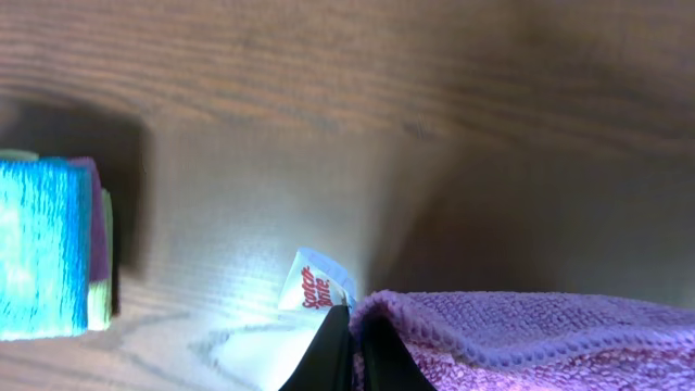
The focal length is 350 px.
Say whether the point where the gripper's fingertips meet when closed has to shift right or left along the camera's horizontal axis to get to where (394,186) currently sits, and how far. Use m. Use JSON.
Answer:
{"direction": "right", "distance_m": 0.040}

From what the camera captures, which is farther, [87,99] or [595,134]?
[87,99]

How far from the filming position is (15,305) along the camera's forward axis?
9.75 inches

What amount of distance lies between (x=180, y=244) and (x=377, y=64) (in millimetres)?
242

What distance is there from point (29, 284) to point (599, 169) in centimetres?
45.5

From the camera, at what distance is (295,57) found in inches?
12.24

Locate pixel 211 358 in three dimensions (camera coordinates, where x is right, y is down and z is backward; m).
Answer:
(-0.131, 0.153, -0.329)

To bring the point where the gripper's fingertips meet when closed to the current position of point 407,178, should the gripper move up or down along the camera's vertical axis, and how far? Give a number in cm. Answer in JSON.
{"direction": "up", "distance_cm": 4.9}

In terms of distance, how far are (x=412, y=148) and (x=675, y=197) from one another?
230mm

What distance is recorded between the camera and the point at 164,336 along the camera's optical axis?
0.330m

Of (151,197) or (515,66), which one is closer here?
(515,66)

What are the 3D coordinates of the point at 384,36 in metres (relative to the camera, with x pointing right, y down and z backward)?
(0.030, -0.139, -0.306)

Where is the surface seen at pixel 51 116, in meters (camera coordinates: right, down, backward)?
(-0.278, -0.074, -0.325)

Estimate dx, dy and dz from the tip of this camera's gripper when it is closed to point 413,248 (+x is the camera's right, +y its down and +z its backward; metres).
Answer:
(0.057, 0.012, -0.219)

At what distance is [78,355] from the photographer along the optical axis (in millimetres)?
336

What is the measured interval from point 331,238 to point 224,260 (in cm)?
10.1

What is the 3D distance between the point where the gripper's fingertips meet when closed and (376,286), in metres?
0.229

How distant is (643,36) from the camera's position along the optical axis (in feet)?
0.967

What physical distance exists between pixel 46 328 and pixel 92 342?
0.094 metres

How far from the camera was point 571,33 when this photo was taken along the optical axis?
0.976 ft

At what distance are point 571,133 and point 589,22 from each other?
0.309ft

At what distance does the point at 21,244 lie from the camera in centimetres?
24.2

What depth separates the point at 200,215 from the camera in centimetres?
32.2

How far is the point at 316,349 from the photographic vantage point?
0.068 metres
